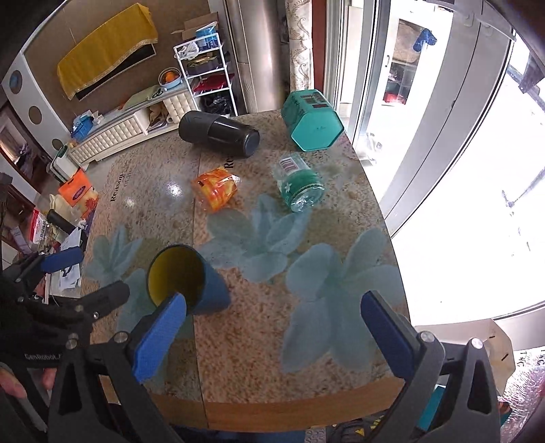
How much further from the camera does the point at <376, 172> appear to be than the point at <418, 145>, in meters?
=> 0.720 metres.
How much further from the camera does the point at <206, 79> appear to be than the point at <358, 111>, in meters?
=> 0.481 metres.
How much further from the camera does the point at <431, 179> appear to be than the point at <113, 225>, in meters?
=> 0.132 metres.
How far away does the point at <366, 354> sit from the point where this was shot, in meters?
=> 0.240 metres.
How far do you reckon the point at <418, 145> is from the point at <113, 225>, in meters?
=> 0.893 metres.
What's the distance between the point at <358, 111> and the point at <366, 354>, in meters?
=> 1.099 metres.
How far apart are the point at <431, 179> and the point at <376, 172> in real space, point to point, in meters?
=> 0.794 metres.
